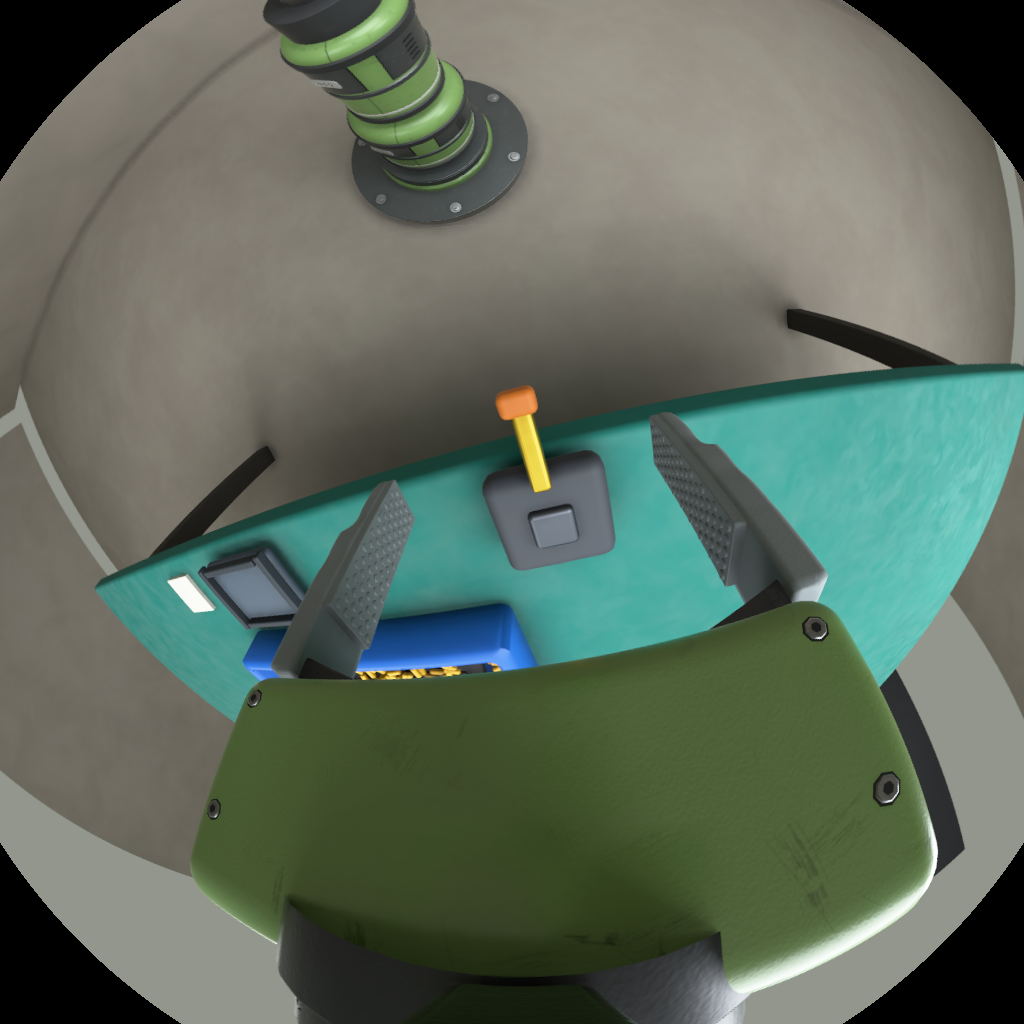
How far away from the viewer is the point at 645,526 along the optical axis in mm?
285

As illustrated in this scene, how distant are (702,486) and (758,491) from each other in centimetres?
1.6

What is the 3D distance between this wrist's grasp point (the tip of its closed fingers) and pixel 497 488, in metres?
0.082

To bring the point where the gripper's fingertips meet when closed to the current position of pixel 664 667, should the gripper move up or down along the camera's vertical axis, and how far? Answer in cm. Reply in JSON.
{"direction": "down", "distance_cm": 3.6}

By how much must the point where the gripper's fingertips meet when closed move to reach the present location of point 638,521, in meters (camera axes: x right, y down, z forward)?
(0.097, 0.024, 0.137)

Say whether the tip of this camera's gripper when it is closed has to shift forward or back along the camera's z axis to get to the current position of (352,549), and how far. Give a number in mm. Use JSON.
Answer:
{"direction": "back", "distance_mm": 33}

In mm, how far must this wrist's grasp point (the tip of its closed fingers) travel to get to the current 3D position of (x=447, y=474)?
129

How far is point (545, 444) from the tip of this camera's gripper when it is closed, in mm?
112

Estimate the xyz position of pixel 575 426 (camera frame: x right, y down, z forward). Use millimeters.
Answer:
(46, -62, 260)

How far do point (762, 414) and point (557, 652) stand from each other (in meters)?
0.313

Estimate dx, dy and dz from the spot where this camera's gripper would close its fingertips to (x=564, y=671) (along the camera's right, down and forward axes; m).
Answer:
(0.003, 0.038, -0.099)

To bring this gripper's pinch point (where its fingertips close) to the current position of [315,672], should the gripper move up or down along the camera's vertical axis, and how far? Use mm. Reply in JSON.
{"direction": "down", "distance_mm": 56}

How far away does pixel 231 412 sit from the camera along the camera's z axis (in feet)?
3.109

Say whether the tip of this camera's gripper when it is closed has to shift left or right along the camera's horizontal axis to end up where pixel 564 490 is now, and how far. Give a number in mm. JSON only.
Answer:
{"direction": "right", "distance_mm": 28}

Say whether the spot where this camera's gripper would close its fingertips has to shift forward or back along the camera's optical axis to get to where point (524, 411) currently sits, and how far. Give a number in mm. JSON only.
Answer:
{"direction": "forward", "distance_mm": 31}

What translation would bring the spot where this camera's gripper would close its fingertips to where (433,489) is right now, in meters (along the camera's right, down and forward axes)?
(-0.063, 0.000, 0.124)

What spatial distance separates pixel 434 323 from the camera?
2.724ft

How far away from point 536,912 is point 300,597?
1.221 ft

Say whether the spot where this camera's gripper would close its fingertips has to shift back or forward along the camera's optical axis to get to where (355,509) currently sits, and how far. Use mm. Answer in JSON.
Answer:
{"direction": "forward", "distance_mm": 136}

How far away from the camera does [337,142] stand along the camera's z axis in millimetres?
514
